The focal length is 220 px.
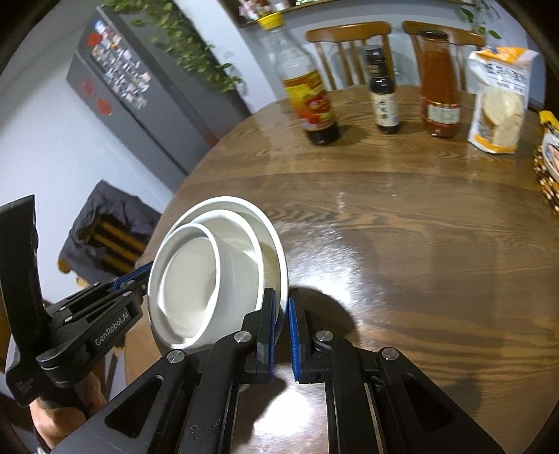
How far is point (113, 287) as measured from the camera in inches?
5.62

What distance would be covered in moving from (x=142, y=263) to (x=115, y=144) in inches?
62.23

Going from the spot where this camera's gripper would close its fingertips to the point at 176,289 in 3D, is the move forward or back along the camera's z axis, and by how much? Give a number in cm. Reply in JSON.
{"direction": "forward", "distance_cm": 3.3}

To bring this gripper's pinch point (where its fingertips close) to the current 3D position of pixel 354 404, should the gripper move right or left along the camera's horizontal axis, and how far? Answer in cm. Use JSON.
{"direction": "right", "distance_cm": 2.1}

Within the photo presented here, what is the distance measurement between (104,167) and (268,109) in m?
1.562

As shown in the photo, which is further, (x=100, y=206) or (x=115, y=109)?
(x=115, y=109)

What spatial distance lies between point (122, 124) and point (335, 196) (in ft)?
5.312

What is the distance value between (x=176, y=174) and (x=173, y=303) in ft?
5.400

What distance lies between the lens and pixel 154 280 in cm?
15.7

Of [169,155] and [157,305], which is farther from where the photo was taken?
[169,155]

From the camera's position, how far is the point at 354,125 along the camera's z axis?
35.5 cm

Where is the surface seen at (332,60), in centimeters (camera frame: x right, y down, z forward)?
(30.7, -100.2, 86.8)

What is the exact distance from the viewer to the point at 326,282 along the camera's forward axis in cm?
23.4

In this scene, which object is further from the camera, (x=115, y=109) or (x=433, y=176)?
(x=115, y=109)

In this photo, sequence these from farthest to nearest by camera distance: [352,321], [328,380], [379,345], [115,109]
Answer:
[115,109] > [352,321] > [379,345] > [328,380]

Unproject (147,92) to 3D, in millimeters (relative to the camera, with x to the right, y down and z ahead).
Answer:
(-704, -795, 808)

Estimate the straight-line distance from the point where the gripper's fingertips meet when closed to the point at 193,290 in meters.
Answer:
0.082

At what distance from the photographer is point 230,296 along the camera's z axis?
4.51 inches

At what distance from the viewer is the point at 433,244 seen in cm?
19.8

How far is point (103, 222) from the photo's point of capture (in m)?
0.733

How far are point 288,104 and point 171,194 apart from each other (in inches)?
67.14

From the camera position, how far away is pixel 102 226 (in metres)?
0.729

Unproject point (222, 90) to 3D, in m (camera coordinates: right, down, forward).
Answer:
(-0.340, -0.918, 1.074)

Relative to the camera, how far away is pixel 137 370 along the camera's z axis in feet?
0.893

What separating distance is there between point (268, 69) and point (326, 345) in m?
1.483

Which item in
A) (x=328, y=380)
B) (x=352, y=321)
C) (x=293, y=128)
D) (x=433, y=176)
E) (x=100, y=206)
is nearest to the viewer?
(x=328, y=380)

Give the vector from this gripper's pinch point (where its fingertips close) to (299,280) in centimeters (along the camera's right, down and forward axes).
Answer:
(2.5, 1.3, 12.0)
